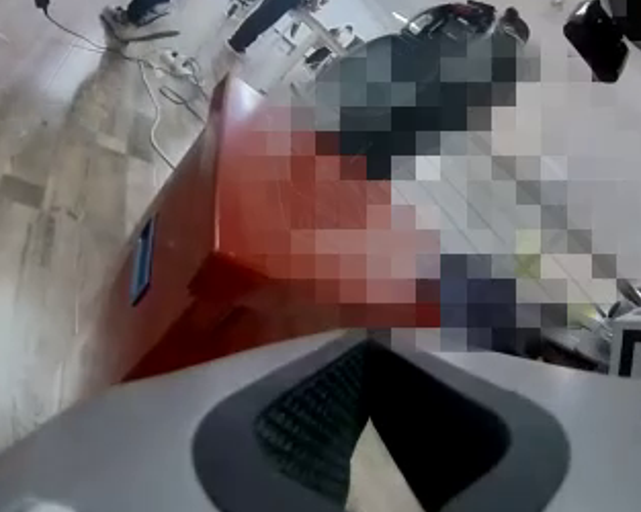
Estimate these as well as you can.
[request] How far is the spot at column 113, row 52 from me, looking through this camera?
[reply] 106.8 cm
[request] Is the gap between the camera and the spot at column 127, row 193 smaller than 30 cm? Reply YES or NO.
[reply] NO
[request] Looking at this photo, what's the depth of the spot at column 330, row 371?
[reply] 9.4 cm
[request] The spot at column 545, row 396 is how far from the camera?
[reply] 6.4 cm
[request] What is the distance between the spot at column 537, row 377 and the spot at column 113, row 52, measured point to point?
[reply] 166.9 cm
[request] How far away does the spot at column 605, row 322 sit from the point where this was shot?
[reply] 20.0 cm
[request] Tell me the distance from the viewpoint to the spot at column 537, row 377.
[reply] 7.2 cm
